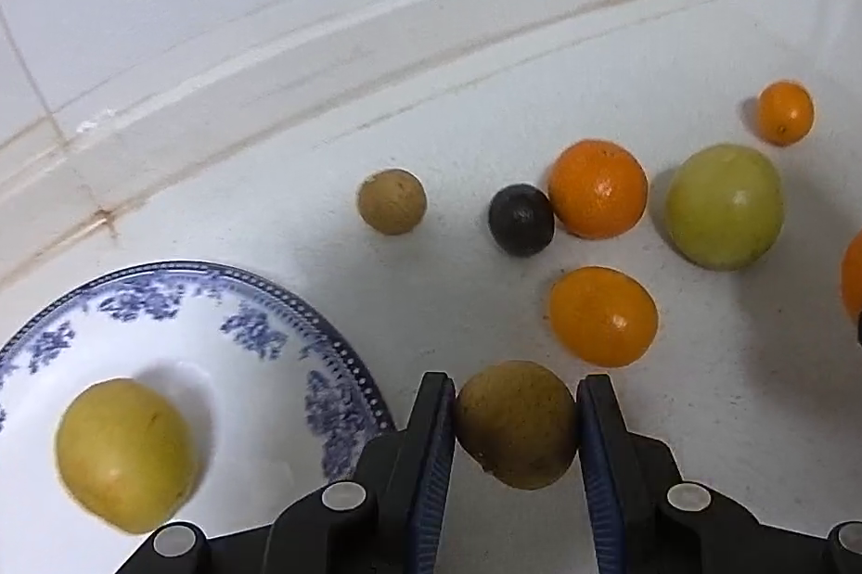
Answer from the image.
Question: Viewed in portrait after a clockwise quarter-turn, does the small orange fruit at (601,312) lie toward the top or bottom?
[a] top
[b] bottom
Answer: b

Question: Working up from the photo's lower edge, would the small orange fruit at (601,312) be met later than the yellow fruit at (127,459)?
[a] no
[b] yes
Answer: b

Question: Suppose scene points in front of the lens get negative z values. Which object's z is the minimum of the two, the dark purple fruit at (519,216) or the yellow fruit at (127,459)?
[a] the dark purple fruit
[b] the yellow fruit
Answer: a

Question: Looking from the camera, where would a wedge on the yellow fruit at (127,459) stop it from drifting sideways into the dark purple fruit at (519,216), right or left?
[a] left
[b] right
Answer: b

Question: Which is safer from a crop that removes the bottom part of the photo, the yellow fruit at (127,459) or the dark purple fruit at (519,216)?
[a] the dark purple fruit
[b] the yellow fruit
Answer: a

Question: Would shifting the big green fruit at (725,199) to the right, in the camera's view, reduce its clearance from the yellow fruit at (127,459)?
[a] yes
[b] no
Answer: b

